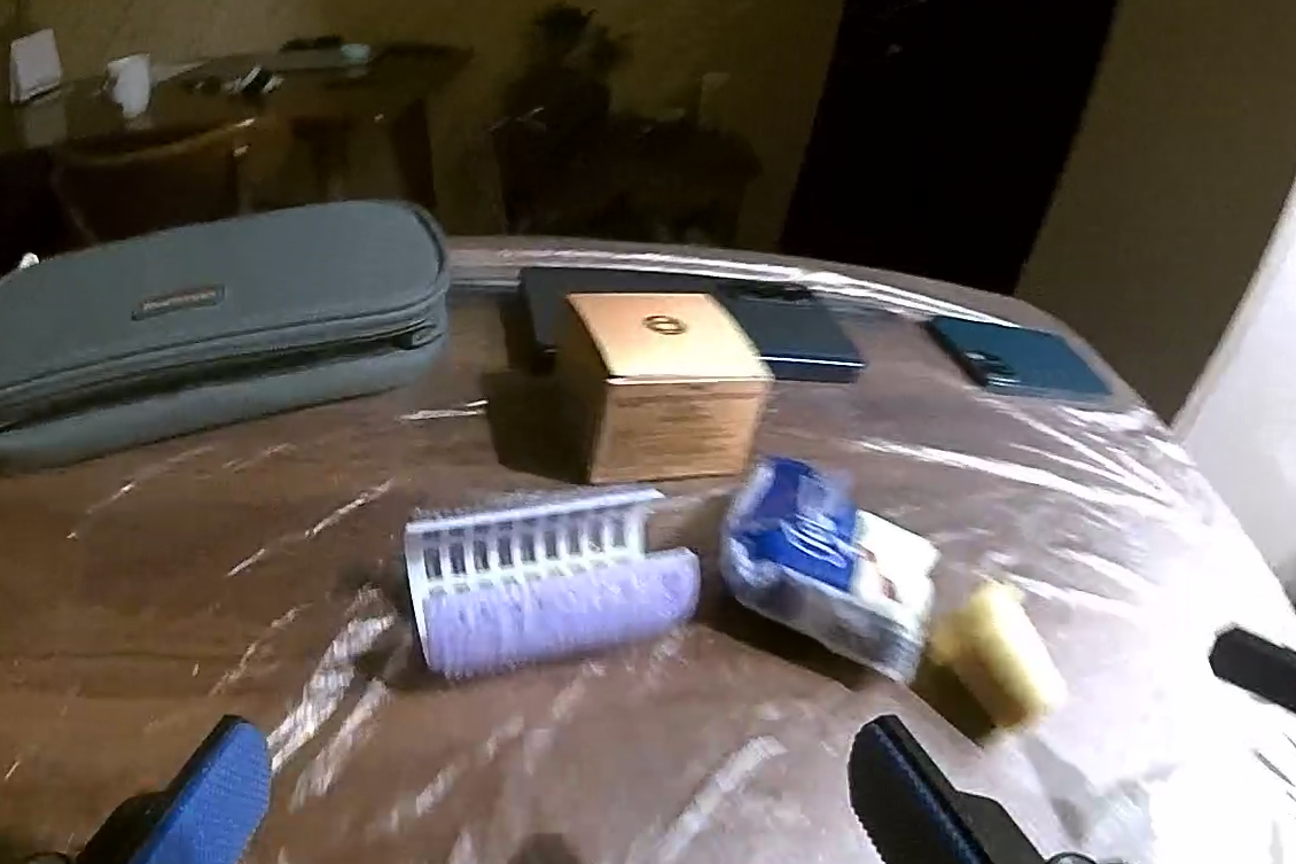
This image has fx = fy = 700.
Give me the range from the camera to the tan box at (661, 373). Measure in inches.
About 8.4 in.
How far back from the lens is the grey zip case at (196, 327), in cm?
About 22.0 cm.
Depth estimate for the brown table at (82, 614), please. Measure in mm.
About 183 mm.
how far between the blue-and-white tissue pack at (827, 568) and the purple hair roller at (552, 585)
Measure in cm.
About 7.8 cm.
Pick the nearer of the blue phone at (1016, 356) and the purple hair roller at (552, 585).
The purple hair roller.
